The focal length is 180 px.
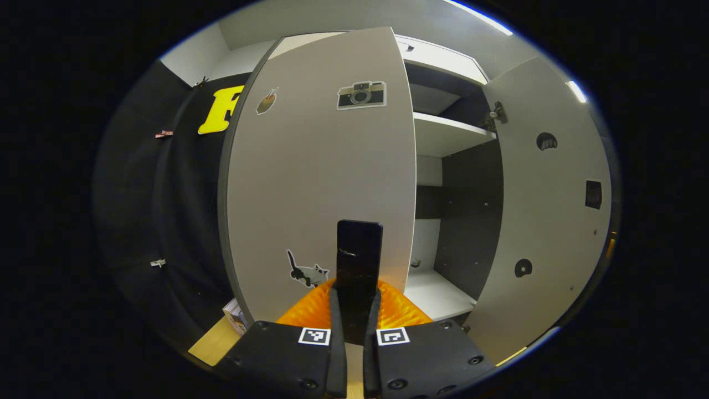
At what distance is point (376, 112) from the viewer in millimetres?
175

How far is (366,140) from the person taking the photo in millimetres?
176

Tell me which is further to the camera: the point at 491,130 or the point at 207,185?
the point at 207,185

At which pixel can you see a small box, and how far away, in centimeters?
(235, 316), 18.8 centimeters

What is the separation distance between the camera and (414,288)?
427 millimetres

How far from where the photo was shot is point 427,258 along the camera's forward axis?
0.54 m

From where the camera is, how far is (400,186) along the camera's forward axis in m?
0.18

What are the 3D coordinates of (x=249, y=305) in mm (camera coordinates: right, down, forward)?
(-148, 169, 180)

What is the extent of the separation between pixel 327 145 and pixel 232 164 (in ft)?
0.38

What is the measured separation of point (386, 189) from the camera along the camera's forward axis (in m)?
0.18

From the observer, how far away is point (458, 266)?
40.2cm

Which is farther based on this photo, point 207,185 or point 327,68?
point 207,185

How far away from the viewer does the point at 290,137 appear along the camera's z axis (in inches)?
6.81

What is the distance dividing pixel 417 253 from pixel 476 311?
1.018ft

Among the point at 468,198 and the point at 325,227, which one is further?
the point at 468,198

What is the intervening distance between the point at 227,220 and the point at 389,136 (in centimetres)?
21.7

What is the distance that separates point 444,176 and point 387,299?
51.3 cm

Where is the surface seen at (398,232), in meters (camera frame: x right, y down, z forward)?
(0.049, 0.037, 0.180)
